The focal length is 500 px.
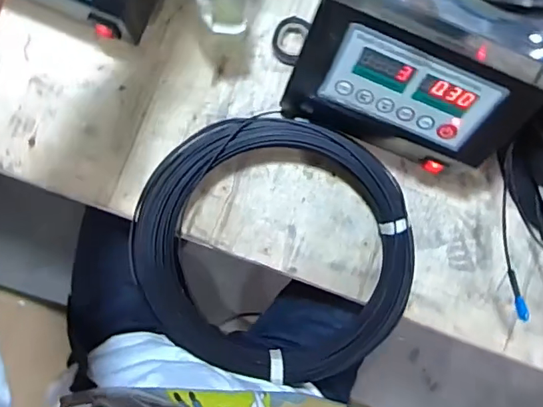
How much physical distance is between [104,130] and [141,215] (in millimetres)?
116

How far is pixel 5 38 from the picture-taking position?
0.589m

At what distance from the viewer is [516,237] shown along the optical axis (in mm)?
644

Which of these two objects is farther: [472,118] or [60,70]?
[60,70]

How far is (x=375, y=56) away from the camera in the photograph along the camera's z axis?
461 millimetres

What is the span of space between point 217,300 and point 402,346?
0.527m

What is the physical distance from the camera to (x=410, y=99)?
1.592 ft

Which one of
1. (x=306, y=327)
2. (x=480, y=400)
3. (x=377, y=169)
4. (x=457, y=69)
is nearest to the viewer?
(x=457, y=69)

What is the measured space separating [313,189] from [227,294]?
0.783 metres

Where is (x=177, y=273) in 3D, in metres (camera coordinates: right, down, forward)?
(-0.108, 0.081, 0.581)

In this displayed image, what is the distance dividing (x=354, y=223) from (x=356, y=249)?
3.3 centimetres

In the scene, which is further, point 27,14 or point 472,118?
point 27,14

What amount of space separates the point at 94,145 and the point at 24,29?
156mm

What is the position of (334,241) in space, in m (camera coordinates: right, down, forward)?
(0.078, 0.046, 0.624)

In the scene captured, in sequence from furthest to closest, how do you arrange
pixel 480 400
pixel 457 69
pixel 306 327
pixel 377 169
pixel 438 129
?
pixel 480 400 > pixel 306 327 > pixel 377 169 > pixel 438 129 > pixel 457 69

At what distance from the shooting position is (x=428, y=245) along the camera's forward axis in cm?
62.8

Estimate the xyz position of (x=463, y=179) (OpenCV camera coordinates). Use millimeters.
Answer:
(242, -30, 635)

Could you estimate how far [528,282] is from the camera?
636mm

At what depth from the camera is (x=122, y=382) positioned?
1.725 feet

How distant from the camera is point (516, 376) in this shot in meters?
1.450

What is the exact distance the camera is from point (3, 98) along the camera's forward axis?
594mm

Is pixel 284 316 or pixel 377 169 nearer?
pixel 377 169

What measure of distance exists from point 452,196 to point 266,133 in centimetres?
25.7
